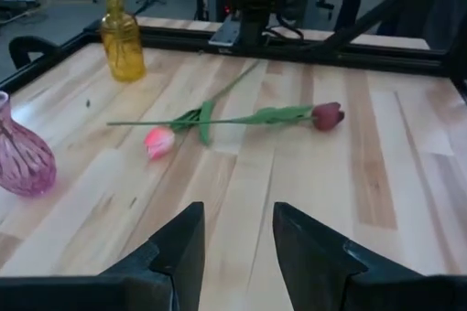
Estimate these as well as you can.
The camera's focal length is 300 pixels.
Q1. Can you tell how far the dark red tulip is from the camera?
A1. 39.8 centimeters

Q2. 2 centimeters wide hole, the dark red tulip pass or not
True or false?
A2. false

